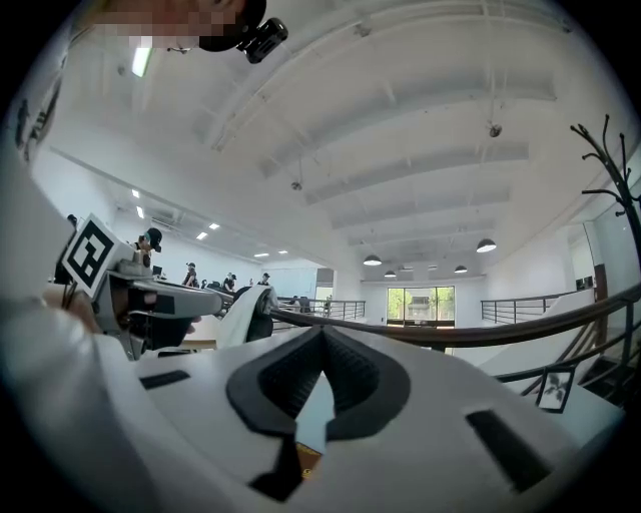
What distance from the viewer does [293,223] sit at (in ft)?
13.381

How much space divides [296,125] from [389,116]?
1463mm

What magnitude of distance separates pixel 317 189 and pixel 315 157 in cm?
111.6

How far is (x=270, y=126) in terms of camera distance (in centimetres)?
204.8

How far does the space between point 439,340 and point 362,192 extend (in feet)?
12.151

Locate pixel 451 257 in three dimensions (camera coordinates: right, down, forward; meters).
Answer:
(5.171, 0.262, 5.000)

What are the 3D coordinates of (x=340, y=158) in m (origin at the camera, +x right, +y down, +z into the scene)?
(0.346, -1.846, 2.752)

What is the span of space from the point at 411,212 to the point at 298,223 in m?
3.195

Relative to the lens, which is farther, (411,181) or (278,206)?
(278,206)

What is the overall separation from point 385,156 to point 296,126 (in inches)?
68.88

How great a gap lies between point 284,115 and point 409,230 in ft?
15.646

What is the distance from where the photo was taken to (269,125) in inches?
79.87

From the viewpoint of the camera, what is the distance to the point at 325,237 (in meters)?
4.988

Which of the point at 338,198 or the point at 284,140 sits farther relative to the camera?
the point at 338,198

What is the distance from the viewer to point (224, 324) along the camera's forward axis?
709mm

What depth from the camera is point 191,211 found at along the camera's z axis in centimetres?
210.2

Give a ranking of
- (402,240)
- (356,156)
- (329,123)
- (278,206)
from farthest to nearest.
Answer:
(402,240), (278,206), (356,156), (329,123)

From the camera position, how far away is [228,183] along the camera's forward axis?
258.6cm

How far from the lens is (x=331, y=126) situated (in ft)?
6.810

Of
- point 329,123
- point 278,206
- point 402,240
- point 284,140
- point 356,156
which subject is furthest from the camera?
point 402,240

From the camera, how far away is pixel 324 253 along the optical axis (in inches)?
195.82

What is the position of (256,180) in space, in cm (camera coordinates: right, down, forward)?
(-148.0, -156.7, 305.8)

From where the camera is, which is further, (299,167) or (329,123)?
(299,167)
